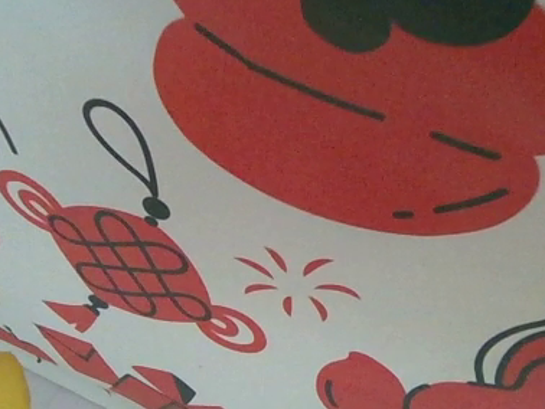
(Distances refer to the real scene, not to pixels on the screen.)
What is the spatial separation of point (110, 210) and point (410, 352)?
0.214ft

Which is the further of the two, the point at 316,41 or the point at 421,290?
the point at 421,290

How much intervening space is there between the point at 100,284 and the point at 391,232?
0.273 ft

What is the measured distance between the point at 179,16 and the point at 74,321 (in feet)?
0.39

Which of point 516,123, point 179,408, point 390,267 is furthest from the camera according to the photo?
point 179,408

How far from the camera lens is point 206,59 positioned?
79 mm

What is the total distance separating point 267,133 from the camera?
0.08 meters

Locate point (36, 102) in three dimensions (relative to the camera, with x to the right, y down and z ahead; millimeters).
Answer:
(-43, -18, 102)

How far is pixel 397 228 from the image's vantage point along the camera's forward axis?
3.40 inches

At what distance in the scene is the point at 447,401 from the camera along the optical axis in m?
0.12

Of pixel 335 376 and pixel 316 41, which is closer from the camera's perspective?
pixel 316 41

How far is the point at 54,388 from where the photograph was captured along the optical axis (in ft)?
0.74

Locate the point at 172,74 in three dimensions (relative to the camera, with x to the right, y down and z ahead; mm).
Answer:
(-15, -19, 83)

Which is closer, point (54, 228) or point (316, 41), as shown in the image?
point (316, 41)

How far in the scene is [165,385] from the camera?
0.578 feet

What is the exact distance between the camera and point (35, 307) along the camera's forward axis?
173 mm

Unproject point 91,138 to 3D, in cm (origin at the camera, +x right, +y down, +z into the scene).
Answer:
(-3.3, -1.2, 10.2)

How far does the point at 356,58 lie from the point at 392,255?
0.04 meters

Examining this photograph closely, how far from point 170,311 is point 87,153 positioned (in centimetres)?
4.8

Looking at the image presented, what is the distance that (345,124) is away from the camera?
0.08 m

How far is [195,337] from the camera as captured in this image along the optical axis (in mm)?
142

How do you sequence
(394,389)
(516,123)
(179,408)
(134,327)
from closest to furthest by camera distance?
(516,123) → (394,389) → (134,327) → (179,408)

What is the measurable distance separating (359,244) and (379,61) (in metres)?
0.03
